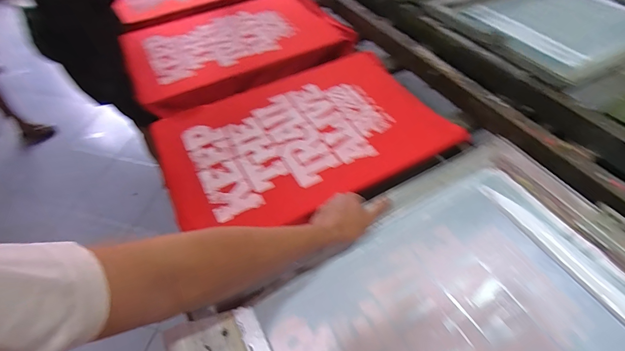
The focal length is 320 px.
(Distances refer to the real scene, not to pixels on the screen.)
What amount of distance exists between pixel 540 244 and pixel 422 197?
204 millimetres

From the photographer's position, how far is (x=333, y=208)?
530mm

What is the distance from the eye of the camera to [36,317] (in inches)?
8.14

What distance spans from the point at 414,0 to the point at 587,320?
97.7 centimetres

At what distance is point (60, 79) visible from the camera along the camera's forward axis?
2.206 m

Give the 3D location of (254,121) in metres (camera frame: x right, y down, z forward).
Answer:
(-0.136, -0.127, 0.737)

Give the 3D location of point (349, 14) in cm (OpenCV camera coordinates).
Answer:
(12.3, -53.7, 104.7)

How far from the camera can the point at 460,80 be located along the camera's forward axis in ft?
2.509

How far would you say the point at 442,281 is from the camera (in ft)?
1.667

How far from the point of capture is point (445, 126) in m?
0.768

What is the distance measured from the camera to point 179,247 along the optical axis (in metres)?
0.310

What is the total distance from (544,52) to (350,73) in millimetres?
470

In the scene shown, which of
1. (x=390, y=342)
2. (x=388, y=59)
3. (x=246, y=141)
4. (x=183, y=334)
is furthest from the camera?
(x=388, y=59)

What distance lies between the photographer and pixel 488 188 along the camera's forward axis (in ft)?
1.972

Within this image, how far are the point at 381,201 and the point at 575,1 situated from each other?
3.424ft

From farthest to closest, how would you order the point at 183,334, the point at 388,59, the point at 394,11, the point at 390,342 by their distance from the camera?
the point at 394,11
the point at 388,59
the point at 390,342
the point at 183,334

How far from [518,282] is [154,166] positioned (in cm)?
191.3

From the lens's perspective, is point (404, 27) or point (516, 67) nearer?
point (516, 67)

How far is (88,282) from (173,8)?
1168mm

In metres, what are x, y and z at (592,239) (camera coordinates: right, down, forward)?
(0.470, 0.107, 0.529)

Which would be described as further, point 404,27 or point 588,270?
point 404,27

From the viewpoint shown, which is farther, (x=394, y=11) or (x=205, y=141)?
(x=394, y=11)

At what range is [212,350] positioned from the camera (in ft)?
1.310
